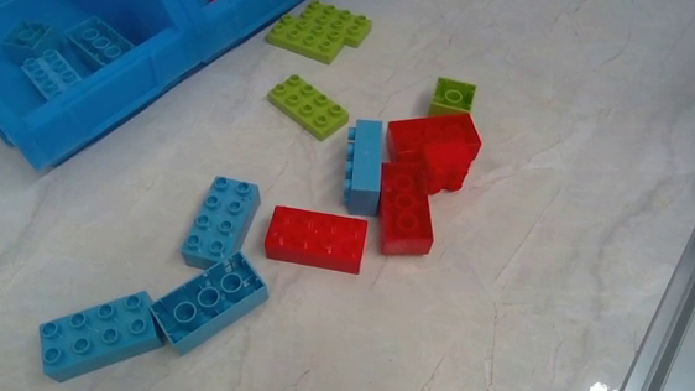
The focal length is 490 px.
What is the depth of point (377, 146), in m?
0.340
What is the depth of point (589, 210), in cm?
35.3
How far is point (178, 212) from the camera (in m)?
0.346
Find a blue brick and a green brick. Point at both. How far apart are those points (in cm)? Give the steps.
Blue brick: at (226, 292), depth ~ 29.2 cm
Green brick: at (294, 95), depth ~ 39.0 cm
Difference in the image plane ~ 15.1 cm
Depth difference = 39.0 - 29.2 = 9.8 cm
Straight-line distance = sqrt(difference in the image plane**2 + depth difference**2) = sqrt(15.1**2 + 9.8**2) = 18.0 cm
